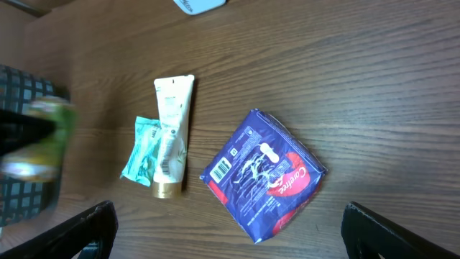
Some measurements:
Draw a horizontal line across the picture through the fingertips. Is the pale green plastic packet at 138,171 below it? no
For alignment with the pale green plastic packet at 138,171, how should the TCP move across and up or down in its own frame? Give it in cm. left by 15.3 and down by 15.9
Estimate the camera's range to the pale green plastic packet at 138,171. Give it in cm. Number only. 39.3
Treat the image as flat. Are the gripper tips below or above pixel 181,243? above
